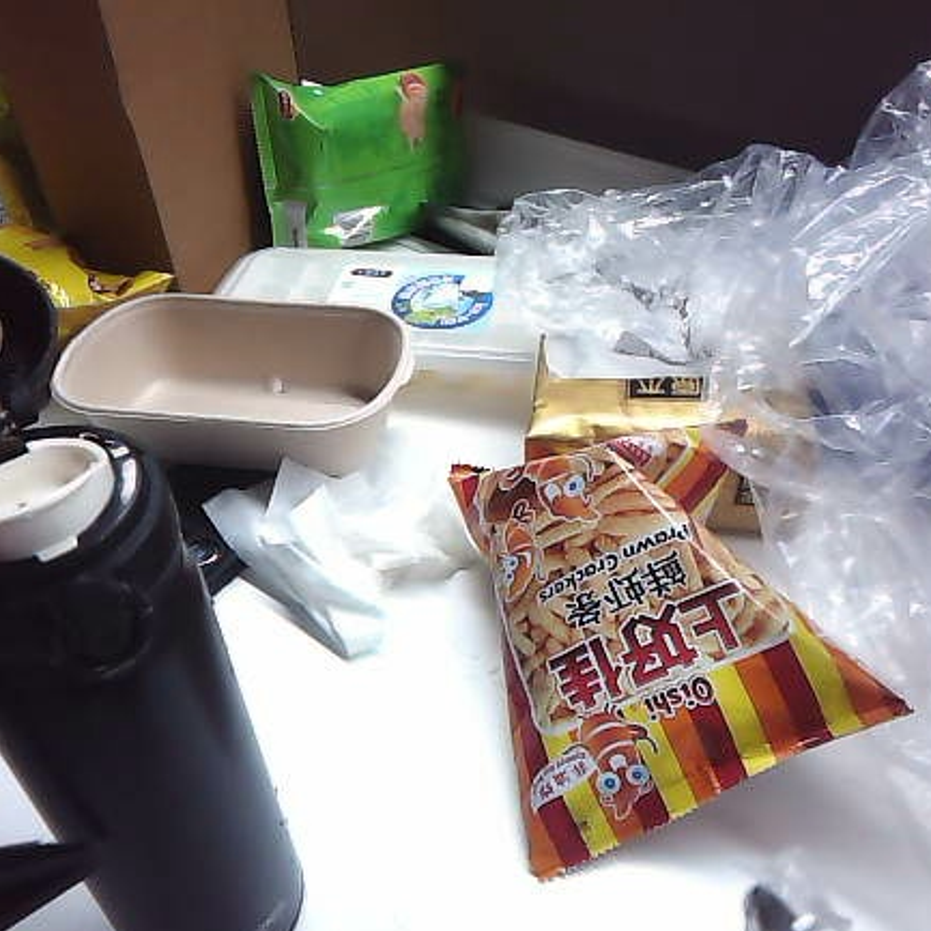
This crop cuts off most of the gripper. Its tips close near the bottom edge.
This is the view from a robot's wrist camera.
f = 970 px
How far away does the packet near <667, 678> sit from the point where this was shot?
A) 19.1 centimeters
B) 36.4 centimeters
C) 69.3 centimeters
B) 36.4 centimeters
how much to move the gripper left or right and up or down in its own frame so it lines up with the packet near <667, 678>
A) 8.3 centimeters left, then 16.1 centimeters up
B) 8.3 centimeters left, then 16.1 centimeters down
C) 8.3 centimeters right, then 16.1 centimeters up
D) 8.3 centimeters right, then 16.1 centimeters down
D) 8.3 centimeters right, then 16.1 centimeters down
